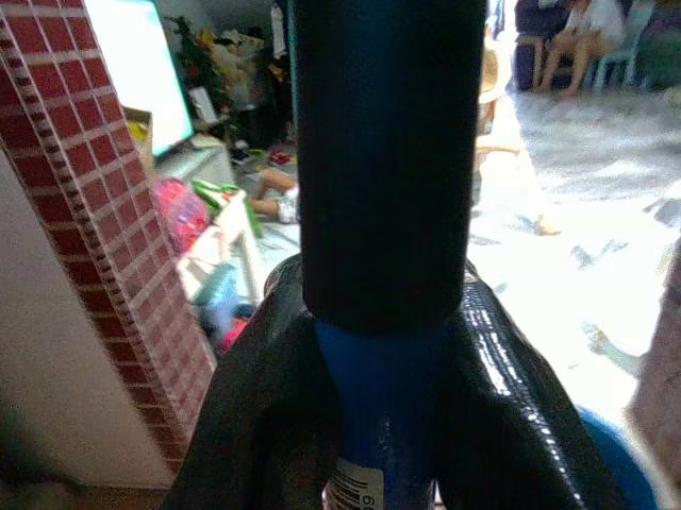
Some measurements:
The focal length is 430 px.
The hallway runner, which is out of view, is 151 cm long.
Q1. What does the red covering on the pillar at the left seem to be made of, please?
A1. It seems to be made of small ceramic tiles.

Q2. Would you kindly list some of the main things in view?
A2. Tiled pillar, bright screen, black-and-blue pole, people, chair

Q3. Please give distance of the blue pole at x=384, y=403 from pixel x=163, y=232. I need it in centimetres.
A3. 77.3 cm.

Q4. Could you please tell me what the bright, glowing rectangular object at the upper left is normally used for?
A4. It looks like a television screen, which is normally used for watching programmes and videos.

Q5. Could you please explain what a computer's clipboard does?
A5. It temporarily holds copied or cut content so that it can be pasted elsewhere.

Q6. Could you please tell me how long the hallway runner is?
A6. 151 cm

